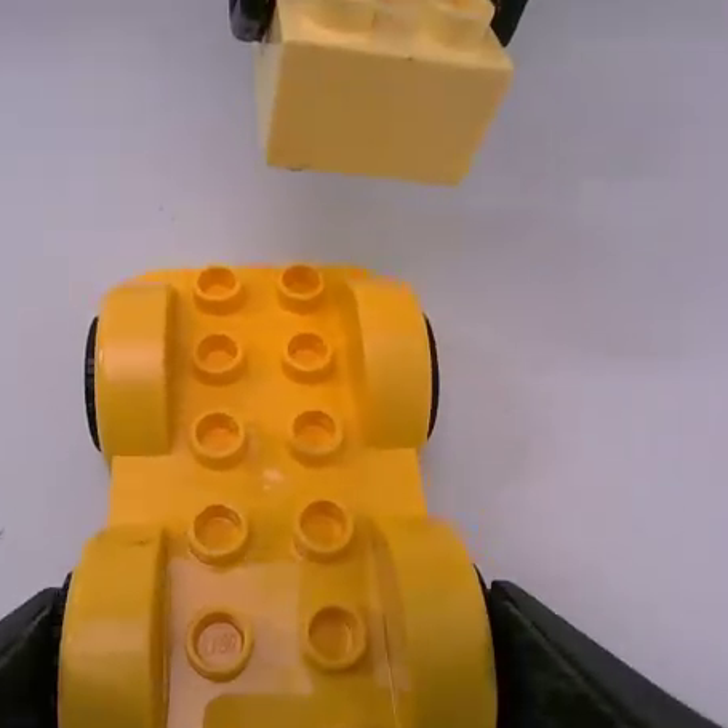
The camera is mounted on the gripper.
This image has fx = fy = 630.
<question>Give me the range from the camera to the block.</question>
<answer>8.8 centimetres</answer>
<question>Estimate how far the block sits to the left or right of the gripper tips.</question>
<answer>right 1.4 centimetres</answer>
